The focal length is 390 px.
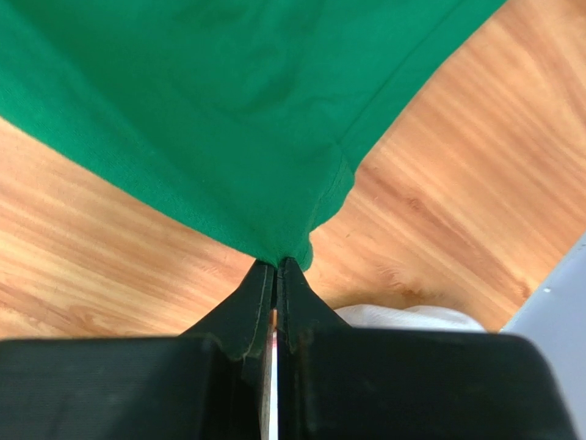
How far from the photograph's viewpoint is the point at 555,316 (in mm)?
352

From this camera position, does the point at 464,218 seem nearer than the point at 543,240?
Yes

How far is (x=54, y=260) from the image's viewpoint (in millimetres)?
232

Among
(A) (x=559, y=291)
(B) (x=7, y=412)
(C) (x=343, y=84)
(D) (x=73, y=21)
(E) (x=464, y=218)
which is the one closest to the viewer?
(B) (x=7, y=412)

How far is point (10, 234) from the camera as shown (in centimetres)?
22.1

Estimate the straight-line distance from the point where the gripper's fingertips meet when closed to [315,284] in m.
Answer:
0.14

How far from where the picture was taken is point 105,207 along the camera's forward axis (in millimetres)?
230

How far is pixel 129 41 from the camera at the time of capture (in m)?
0.21

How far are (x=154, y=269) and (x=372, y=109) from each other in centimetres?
17.1

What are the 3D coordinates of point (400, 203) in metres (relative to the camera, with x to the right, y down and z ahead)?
(0.075, -0.011, 0.279)

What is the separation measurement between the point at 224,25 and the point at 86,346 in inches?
8.59

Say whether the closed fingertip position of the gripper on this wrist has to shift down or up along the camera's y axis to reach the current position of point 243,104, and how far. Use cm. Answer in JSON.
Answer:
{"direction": "up", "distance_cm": 8.4}

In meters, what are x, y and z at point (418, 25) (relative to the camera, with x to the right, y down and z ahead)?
(0.076, -0.117, 0.240)

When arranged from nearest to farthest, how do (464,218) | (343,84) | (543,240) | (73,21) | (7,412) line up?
(7,412) < (73,21) < (343,84) < (464,218) < (543,240)

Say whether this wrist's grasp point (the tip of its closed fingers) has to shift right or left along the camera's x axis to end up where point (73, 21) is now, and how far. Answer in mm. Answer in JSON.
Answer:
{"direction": "left", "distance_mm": 105}

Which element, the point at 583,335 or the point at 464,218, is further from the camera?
the point at 583,335

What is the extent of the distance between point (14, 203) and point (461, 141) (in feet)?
0.93

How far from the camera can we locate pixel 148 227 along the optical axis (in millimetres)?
240

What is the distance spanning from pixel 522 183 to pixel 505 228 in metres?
0.04

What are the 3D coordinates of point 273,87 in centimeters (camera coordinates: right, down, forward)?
(-1.1, -7.7, 22.9)

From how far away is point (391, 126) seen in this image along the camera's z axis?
25.9cm

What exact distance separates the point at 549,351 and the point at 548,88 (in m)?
0.23

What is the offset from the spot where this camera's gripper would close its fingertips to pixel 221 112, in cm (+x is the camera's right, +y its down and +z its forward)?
(-3.4, -7.9, 7.6)

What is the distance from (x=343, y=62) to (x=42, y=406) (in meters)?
0.24

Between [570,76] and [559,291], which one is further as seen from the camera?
[559,291]

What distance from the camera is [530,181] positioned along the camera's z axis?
0.30 meters

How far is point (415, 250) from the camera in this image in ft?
0.96
